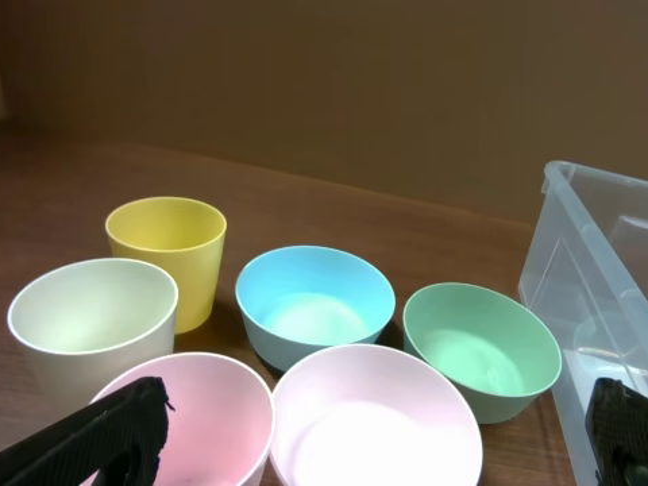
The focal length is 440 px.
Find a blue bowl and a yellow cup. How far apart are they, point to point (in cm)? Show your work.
Blue bowl: pixel (315, 296), depth ≈ 38.8 cm
Yellow cup: pixel (165, 230), depth ≈ 33.4 cm
Offset in the image plane ≈ 12.1 cm
Depth offset = 38.8 − 33.4 = 5.4 cm
Straight-line distance = √(offset in the image plane² + depth offset²) = √(12.1² + 5.4²) = 13.3 cm
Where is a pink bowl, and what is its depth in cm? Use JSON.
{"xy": [377, 429], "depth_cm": 28.0}
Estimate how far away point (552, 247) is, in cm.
37.7
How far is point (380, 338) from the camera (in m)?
0.365
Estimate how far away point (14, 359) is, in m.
0.282
